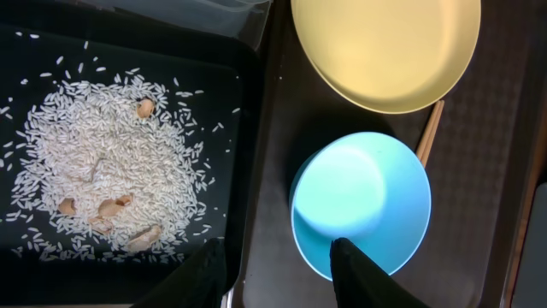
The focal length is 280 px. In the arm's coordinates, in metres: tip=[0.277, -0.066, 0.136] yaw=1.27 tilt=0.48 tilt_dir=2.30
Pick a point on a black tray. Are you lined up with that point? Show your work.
Black tray: pixel (214, 63)
Going straight down, the gripper lands at: (231, 186)
Error right in the image: about -0.014 m
Error up in the image: about 0.099 m
Image right, in the arm's axes = (cos(yaw), sin(yaw)) = (cos(1.27), sin(1.27)) = (0.296, 0.955)
Image up, in the arm's axes = (-sin(yaw), cos(yaw)) = (-0.955, 0.296)
Move = error right * image right + error up * image up = -0.014 * (0.296, 0.955) + 0.099 * (-0.955, 0.296) = (-0.099, 0.016) m
Target = tip + move = (0.277, -0.066) + (-0.099, 0.016) = (0.178, -0.050) m
Length of the move = sqrt((-0.099)^2 + 0.016^2) = 0.100 m
Lined up (within 0.02 m)? 0.100 >= 0.02, so no
